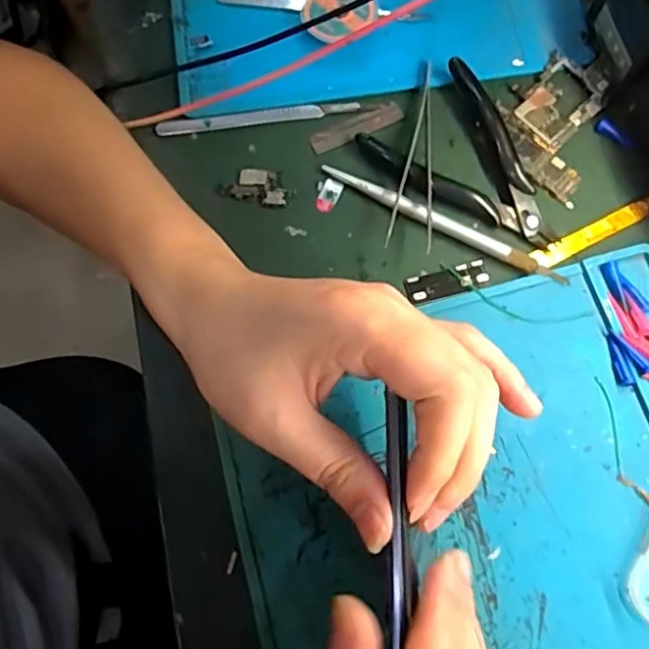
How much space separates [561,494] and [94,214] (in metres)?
0.254

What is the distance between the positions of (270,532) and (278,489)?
20mm

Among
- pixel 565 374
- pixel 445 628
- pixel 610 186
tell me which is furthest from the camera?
pixel 610 186

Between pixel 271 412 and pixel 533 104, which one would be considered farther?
pixel 533 104

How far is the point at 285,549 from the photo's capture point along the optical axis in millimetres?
291

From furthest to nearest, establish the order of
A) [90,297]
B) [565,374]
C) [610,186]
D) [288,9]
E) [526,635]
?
1. [90,297]
2. [288,9]
3. [610,186]
4. [565,374]
5. [526,635]

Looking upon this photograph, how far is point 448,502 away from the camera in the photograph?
0.211m

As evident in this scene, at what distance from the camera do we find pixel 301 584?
28.8cm

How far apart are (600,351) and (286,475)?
171 mm

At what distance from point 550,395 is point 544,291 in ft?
0.182

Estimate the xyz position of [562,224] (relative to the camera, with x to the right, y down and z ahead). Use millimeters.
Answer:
(131, -55, 341)

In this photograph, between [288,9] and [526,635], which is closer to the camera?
[526,635]

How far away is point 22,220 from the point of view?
4.284 ft

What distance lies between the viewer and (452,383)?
0.195 meters

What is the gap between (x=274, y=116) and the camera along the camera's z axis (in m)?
0.366

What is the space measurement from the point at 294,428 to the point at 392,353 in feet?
0.151

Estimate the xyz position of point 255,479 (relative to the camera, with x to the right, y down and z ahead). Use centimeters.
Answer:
(-3.3, 7.5, 29.9)

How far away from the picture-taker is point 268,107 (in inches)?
14.39

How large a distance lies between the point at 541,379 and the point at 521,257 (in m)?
0.066

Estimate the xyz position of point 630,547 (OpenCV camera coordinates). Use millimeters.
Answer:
(142, 103, 287)

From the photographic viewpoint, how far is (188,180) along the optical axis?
356 mm

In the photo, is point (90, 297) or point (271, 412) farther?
point (90, 297)

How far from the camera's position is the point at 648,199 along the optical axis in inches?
13.53
